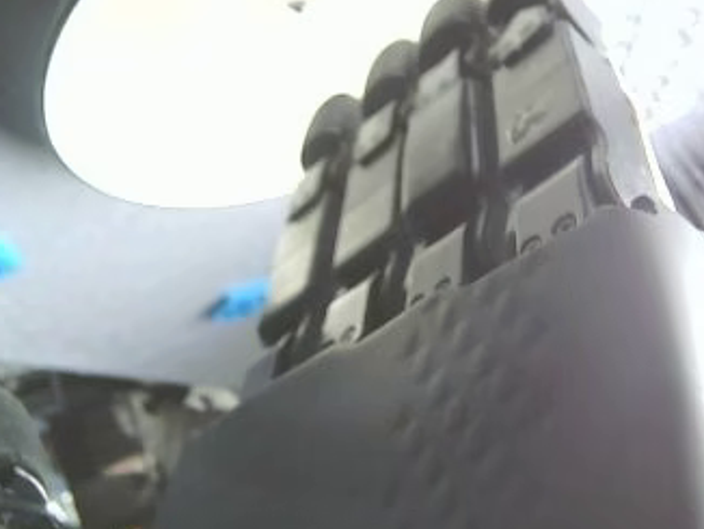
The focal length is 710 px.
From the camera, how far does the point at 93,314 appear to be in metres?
0.429

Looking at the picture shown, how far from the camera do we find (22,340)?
414 mm

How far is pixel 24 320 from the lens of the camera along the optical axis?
38.9cm

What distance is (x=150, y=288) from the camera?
0.433m

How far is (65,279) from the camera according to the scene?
0.368 meters

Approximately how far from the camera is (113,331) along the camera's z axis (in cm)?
47.0
